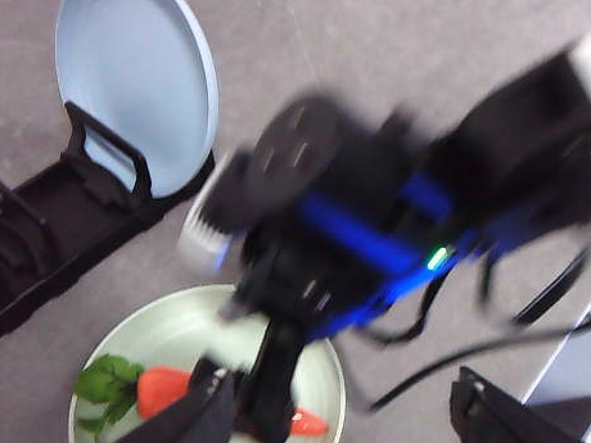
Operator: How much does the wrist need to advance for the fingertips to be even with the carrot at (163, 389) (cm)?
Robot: 25.8
